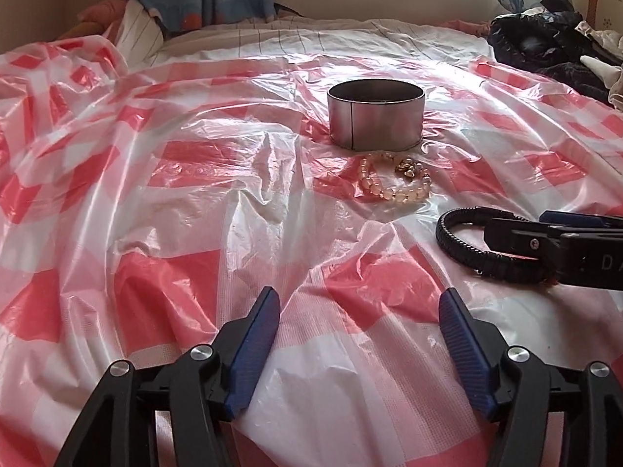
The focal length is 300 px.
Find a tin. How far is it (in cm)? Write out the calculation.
Position in the image: (377, 116)
Endpoints: (328, 115), (423, 115)
Span in the image = 423 - 328 = 95 px
Real span ≈ 8.9 cm
Depth = focal length · real span / span in the image = 300 · 8.9 / 95 = 28.1 cm
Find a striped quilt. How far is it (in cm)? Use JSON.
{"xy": [311, 36], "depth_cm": 71.2}
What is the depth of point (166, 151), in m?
0.19
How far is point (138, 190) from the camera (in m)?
0.16
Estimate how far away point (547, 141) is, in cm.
29.7
